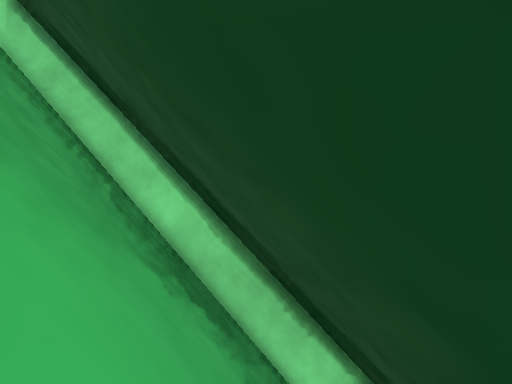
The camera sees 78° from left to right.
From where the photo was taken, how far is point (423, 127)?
73mm

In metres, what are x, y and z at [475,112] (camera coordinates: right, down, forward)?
(0.042, -0.015, 0.060)

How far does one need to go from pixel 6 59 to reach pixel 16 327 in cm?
112.3

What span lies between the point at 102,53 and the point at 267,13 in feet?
1.275

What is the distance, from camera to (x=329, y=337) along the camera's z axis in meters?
0.800

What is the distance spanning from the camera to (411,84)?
0.067m

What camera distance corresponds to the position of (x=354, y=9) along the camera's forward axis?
65 millimetres

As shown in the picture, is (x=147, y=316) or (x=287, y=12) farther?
(x=147, y=316)

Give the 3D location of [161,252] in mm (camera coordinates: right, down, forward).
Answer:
(-198, 127, 666)

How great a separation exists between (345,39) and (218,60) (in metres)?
0.076

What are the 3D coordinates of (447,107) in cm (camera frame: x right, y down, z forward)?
(3.9, -1.7, 6.4)

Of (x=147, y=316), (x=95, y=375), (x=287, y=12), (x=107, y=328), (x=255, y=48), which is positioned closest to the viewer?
(x=287, y=12)

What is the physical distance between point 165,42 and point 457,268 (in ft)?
0.567

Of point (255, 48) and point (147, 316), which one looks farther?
point (147, 316)

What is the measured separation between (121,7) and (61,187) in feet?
0.953

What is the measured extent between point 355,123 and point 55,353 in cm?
18.2

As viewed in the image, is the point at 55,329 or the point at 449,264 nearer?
the point at 449,264

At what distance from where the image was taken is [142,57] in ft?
0.797

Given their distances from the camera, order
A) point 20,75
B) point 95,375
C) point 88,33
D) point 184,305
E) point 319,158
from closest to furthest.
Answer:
point 319,158 → point 95,375 → point 88,33 → point 184,305 → point 20,75

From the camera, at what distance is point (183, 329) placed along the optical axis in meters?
0.382

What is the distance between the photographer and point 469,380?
0.579 ft

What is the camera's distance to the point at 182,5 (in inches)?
4.94

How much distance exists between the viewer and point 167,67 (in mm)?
207
